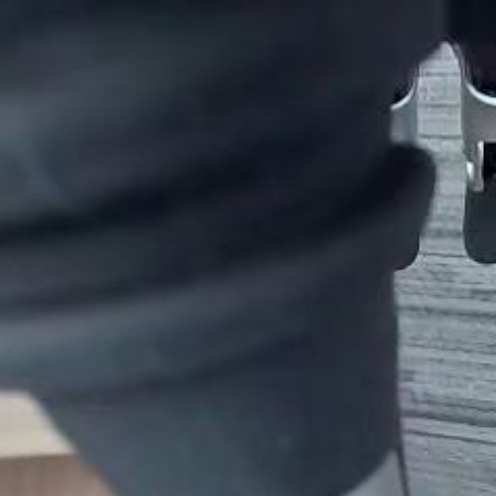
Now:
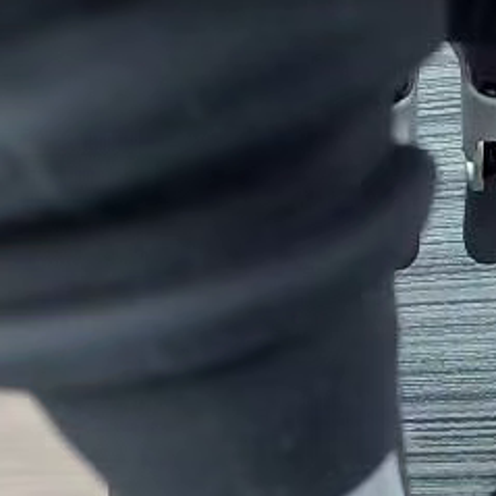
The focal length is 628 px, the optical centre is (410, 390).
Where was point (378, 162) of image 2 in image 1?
on the gripper
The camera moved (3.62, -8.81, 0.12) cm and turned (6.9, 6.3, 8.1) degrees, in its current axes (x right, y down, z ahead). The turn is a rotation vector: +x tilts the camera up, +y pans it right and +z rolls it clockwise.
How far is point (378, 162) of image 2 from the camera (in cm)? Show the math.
Same point in image 1: it moves with the camera, so can't triangulate
Estimated depth ≈ 5.4 cm
